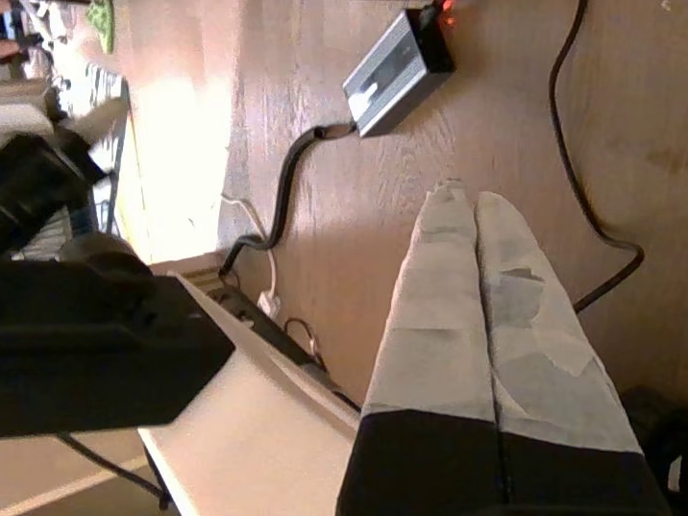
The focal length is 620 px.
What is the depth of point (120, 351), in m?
0.252
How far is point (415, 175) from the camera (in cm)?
99.6
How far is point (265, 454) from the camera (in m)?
0.268
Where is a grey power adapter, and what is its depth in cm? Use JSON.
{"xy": [406, 66], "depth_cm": 87.5}
